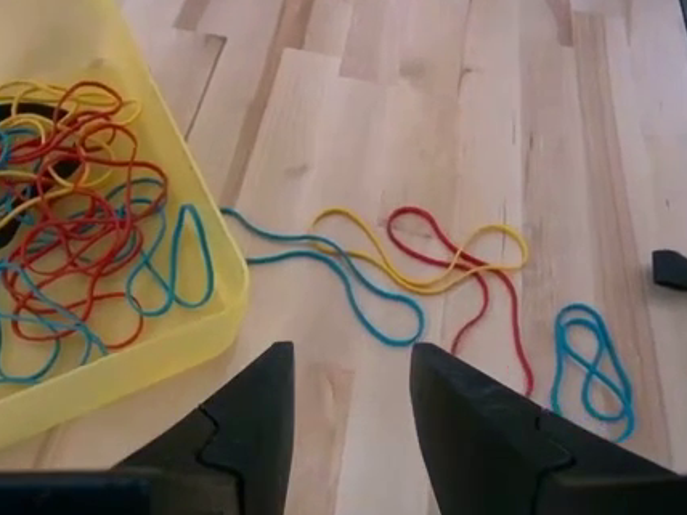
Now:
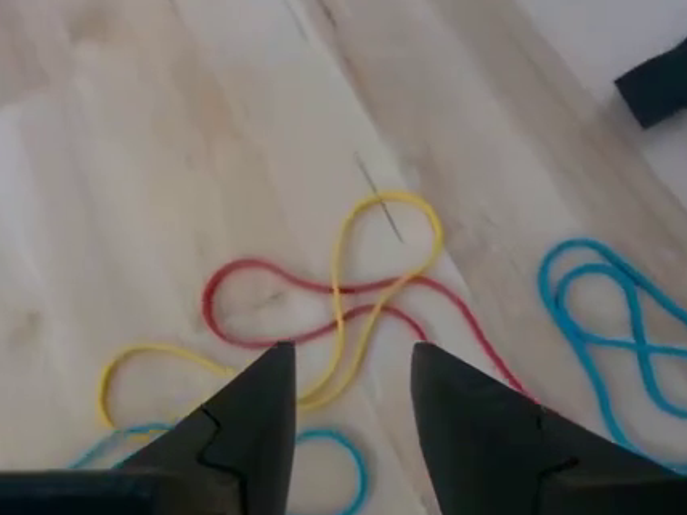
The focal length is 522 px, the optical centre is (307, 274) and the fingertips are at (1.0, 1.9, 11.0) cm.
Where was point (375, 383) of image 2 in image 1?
[450, 302]
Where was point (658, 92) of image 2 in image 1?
[672, 272]
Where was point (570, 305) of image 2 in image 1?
[568, 333]
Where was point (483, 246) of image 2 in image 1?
[541, 282]
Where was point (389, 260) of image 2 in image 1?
[491, 256]
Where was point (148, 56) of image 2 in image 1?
[431, 101]
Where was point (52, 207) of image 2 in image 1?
[343, 131]
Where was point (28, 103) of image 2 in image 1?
[360, 83]
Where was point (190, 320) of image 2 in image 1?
[379, 218]
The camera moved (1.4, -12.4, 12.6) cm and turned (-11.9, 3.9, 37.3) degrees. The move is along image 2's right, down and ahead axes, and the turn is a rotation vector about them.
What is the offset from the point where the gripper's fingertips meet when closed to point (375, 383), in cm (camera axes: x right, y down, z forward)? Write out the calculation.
Match in image 1: (450, 302)
Lens distortion: small
Corrected for the turn = (450, 302) rotated by (11.9, -3.9, -37.3) degrees = (371, 118)
Disparity in y = 118 − 383 = -265 px
Pixels from centre = 118 − 274 = -156 px
Depth = (focal length × move down − pixels from centre × move ahead) ÷ disparity = (522 × (-12.4) − (-156) × 12.6) ÷ (-265) = (-6472.8 − (-1965.6)) ÷ (-265) = -4507.2 ÷ (-265) = 17.0 cm
Right of the camera = (x − centre x) × depth ÷ focal length = (375 − 307) × 17.0 ÷ 522 = 2.2 cm
Down from the camera = (y − centre y) × depth ÷ focal length = (383 − 274) × 17.0 ÷ 522 = 3.5 cm
Offset = (right, down, depth) − fingertips = (2.2, 3.5, 17.0) − (1.0, 1.9, 11.0) = (1.2, 1.6, 6.0) cm
If I closed now, would that point be between the fingertips? no
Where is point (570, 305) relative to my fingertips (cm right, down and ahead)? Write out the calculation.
Match in image 1: (568, 333)
Lens distortion: small
Corrected for the turn = (568, 333) rotated by (11.9, -3.9, -37.3) degrees = (483, 72)
Disparity in y = 72 − 305 = -233 px
Pixels from centre = 72 − 274 = -202 px
Depth = (focal length × move down − pixels from centre × move ahead) ÷ disparity = (522 × (-12.4) − (-202) × 12.6) ÷ (-233) = (-6472.8 − (-2545.2)) ÷ (-233) = -3927.6 ÷ (-233) = 16.9 cm
Right of the camera = (x − centre x) × depth ÷ focal length = (570 − 307) × 16.9 ÷ 522 = 8.5 cm
Down from the camera = (y − centre y) × depth ÷ focal length = (305 − 274) × 16.9 ÷ 522 = 1.0 cm
Offset = (right, down, depth) − fingertips = (8.5, 1.0, 16.9) − (1.0, 1.9, 11.0) = (7.5, -0.9, 5.9) cm
If I closed now, would that point be between the fingertips? no
